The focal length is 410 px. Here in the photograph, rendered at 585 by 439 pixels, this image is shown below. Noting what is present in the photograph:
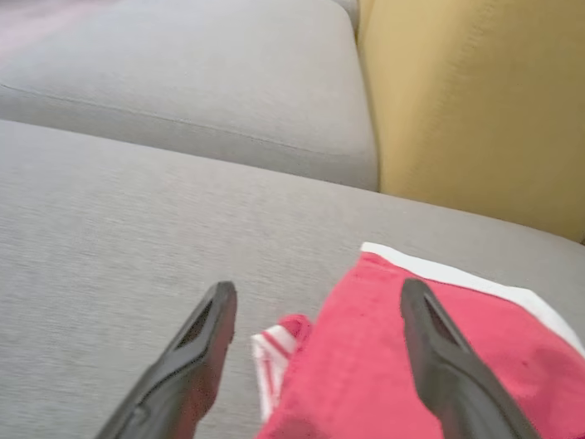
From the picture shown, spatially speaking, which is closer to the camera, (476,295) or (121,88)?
(476,295)

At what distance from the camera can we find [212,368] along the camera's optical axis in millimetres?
88

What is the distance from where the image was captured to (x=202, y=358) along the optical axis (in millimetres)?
85

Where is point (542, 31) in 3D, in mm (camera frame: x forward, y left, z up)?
(416, -259, 195)

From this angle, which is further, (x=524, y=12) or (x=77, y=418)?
(x=524, y=12)

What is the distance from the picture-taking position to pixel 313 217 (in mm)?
355

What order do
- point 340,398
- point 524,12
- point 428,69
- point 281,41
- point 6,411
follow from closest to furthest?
point 340,398 → point 6,411 → point 524,12 → point 428,69 → point 281,41

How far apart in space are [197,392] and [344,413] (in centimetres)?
8.4

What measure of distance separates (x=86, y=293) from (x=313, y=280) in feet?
0.467

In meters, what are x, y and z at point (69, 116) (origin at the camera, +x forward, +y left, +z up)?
(0.544, 0.287, 0.132)

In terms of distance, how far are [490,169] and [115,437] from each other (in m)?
0.534

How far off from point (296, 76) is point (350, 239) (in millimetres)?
439

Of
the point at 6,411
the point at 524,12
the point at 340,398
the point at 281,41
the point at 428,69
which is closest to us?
the point at 340,398

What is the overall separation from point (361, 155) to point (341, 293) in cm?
42.6

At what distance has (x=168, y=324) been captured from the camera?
0.783ft

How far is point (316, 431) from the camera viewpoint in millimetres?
141

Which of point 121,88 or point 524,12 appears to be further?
point 121,88

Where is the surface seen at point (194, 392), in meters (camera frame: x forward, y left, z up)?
(0.082, 0.019, -0.034)

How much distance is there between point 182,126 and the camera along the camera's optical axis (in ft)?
1.814

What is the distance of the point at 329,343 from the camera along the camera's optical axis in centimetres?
17.5

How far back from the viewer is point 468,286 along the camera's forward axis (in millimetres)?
226

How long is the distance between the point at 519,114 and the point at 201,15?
651mm

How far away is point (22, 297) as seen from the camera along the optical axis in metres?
0.236
